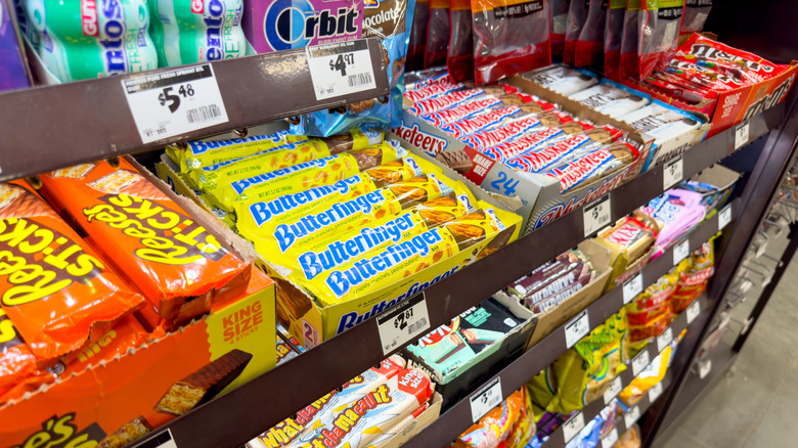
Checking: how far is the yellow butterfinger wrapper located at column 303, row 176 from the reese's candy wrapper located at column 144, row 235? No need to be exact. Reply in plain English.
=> It comes to 226 mm.
